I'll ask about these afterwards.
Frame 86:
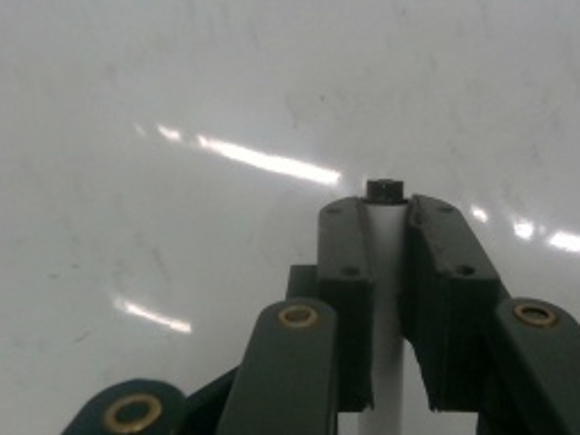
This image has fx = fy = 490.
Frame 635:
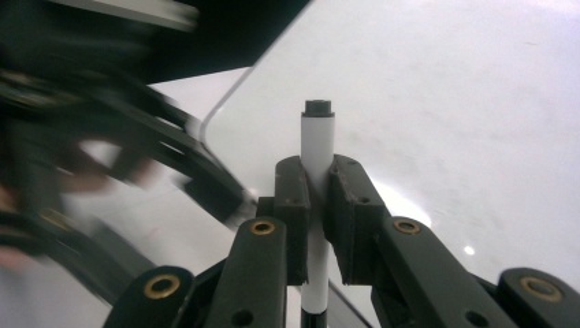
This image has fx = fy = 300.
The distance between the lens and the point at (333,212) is 90 mm.
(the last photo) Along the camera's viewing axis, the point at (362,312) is 197 mm out.
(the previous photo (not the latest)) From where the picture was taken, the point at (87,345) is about 153 mm away.
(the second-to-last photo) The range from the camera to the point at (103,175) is 157 mm.
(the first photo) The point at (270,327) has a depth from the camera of 70 mm.
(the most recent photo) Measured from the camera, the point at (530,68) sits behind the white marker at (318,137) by 122 mm.
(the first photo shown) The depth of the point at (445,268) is 77 mm.
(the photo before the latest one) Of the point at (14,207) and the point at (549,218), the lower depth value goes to the point at (549,218).
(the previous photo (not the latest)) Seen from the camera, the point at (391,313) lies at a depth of 106 mm.
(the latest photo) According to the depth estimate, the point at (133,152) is 162 mm from the camera.
